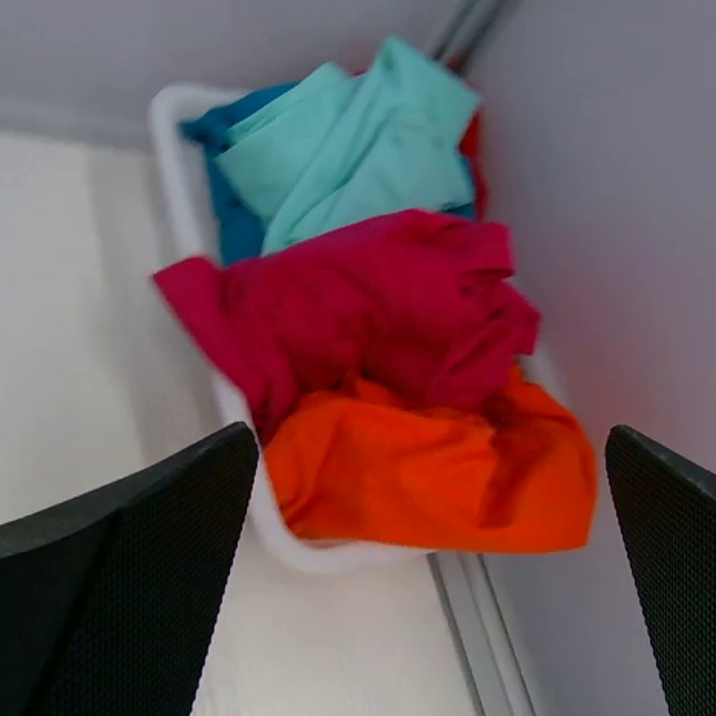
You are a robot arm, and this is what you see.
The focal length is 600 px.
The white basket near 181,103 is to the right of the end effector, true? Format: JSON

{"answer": false}

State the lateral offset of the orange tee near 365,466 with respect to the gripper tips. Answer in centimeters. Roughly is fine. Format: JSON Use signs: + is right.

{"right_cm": -4}

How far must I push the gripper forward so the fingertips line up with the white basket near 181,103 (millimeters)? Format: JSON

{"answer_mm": 306}

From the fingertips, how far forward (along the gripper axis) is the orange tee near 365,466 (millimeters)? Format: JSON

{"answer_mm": 88}

